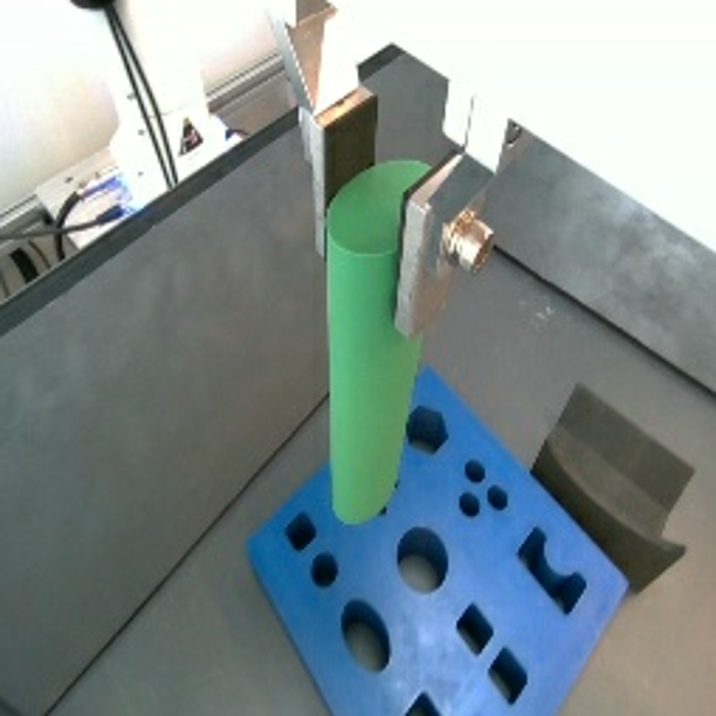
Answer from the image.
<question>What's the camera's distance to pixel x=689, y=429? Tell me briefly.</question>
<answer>It's 49.1 centimeters away.</answer>
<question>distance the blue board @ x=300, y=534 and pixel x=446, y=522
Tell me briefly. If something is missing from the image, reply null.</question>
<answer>The distance is about 13.4 centimeters.</answer>
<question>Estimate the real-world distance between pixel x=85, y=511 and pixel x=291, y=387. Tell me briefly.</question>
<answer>I'd say 20.8 centimeters.</answer>
